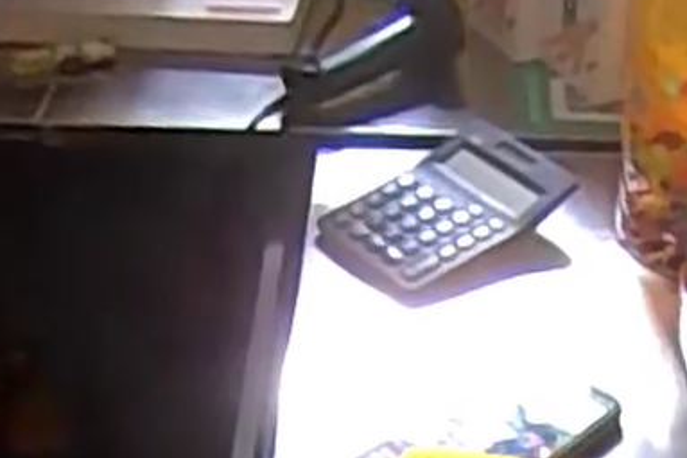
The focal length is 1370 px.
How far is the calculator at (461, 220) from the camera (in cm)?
84.3
